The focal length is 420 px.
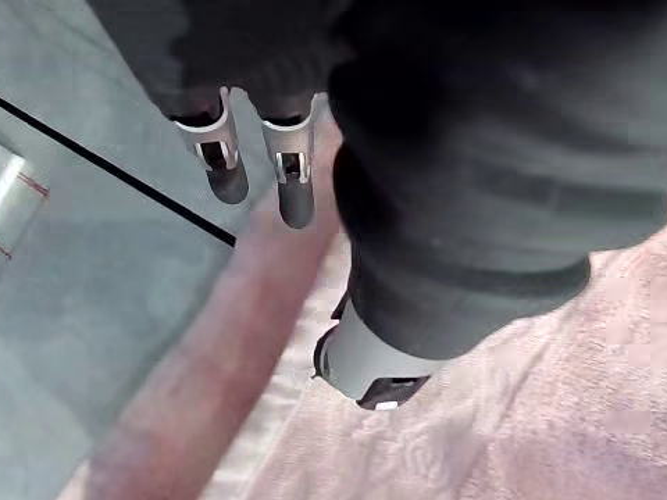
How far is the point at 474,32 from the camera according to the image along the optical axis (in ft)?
0.154

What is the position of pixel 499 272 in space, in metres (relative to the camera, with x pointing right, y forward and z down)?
(0.027, 0.066, 0.004)

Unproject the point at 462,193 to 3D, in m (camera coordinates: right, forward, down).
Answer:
(0.017, 0.055, -0.007)

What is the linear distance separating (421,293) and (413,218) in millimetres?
16

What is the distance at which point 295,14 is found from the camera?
0.070m

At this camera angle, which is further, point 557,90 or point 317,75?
point 317,75

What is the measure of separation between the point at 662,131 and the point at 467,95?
2.5 centimetres

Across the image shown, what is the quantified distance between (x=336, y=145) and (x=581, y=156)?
19.8cm

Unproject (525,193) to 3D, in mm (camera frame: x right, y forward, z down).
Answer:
(25, 55, -7)

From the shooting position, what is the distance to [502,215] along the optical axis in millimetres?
57

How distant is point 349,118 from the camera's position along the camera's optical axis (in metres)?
0.064

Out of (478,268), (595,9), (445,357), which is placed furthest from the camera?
(445,357)

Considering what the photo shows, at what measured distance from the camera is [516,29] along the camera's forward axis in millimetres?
45

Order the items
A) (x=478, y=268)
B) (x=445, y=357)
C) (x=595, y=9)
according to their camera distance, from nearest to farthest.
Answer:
1. (x=595, y=9)
2. (x=478, y=268)
3. (x=445, y=357)

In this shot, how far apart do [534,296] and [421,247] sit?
0.88 inches

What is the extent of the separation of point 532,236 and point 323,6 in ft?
0.151

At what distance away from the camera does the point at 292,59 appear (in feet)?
0.260

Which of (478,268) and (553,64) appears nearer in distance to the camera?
(553,64)

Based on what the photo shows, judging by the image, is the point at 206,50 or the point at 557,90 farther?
the point at 206,50

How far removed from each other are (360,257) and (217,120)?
0.247ft

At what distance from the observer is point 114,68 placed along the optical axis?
307mm

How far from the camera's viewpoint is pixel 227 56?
84 millimetres

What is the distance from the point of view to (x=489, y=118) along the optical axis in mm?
49
